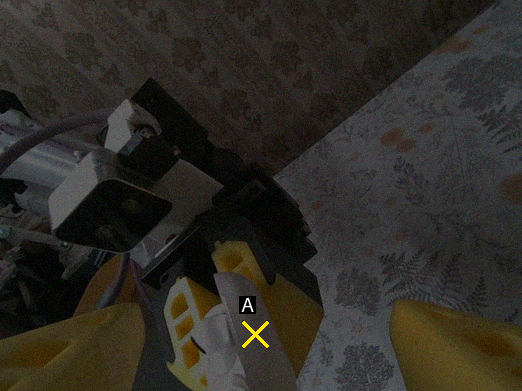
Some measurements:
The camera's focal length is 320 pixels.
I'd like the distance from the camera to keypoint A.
approx. 99 mm
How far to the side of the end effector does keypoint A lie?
4 mm left
